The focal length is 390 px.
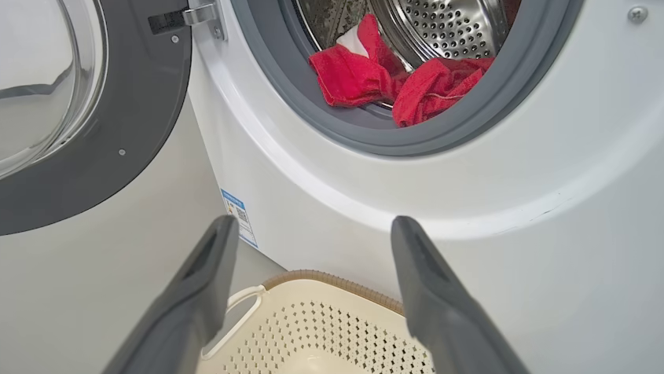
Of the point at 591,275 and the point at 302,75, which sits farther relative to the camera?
the point at 302,75

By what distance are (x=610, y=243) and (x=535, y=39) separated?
13.0 centimetres

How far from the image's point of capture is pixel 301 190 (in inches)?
17.43

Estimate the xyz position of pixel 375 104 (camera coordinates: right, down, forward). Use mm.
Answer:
(45, -88, 411)

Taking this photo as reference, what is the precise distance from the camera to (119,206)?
77.6cm

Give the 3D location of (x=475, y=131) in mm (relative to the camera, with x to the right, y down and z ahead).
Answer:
(103, -40, 285)

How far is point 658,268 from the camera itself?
23.0cm

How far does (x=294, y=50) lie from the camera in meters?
0.41

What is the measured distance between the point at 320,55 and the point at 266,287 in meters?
0.26

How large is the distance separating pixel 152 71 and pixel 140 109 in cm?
4.5

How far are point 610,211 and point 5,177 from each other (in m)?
0.52

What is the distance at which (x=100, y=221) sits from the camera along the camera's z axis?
0.74 meters

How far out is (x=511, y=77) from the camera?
244 mm

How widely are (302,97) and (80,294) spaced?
499 millimetres

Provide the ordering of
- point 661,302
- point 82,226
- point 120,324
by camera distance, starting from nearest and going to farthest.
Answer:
point 661,302
point 120,324
point 82,226

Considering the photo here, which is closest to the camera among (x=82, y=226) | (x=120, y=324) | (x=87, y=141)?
(x=87, y=141)

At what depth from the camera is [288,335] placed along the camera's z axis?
47.4cm

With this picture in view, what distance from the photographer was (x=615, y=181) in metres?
0.22

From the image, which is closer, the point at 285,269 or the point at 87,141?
the point at 87,141

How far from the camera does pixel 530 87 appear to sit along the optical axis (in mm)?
244

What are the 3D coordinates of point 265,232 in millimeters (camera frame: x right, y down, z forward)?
(-99, 69, 570)

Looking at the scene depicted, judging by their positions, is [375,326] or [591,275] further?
[375,326]

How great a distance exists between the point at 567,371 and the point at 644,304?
0.337 feet
